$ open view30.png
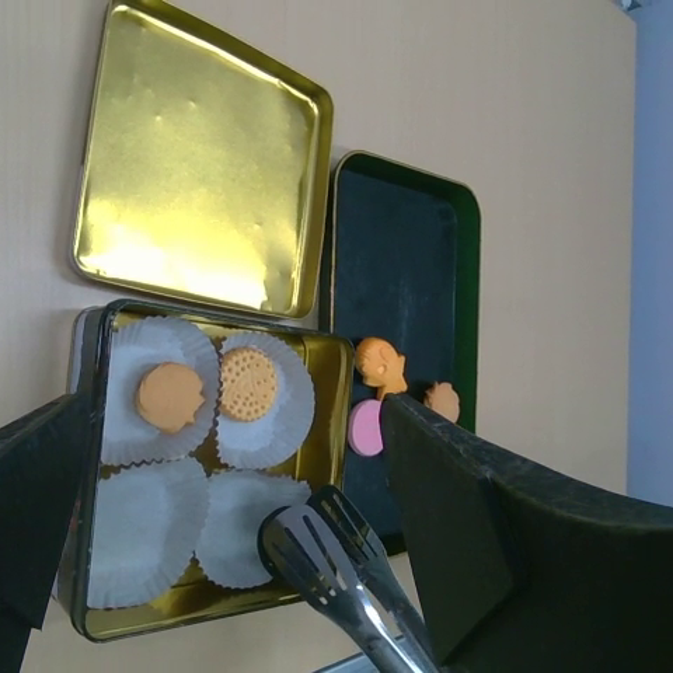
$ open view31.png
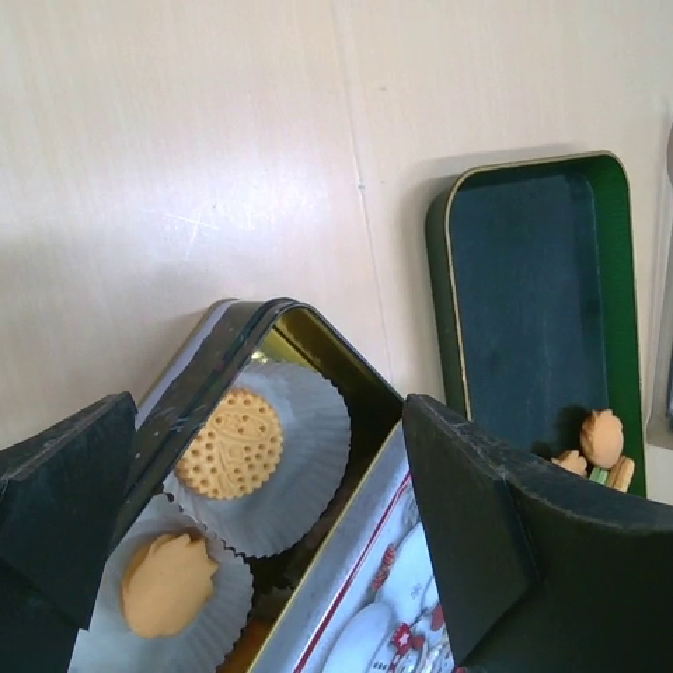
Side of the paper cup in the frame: left.
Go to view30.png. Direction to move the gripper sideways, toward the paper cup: left.
